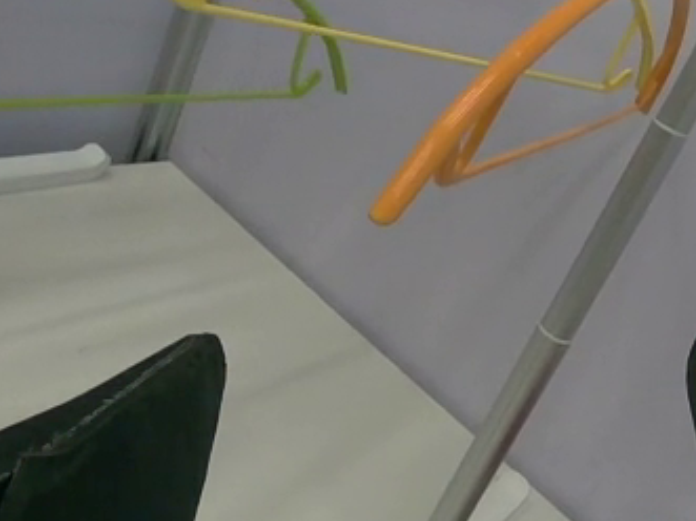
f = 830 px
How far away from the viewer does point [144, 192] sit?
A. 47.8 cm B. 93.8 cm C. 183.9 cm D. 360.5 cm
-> B. 93.8 cm
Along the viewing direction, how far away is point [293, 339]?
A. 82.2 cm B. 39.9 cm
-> A. 82.2 cm
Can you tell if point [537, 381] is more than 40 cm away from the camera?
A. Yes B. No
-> A. Yes
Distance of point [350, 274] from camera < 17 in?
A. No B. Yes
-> A. No
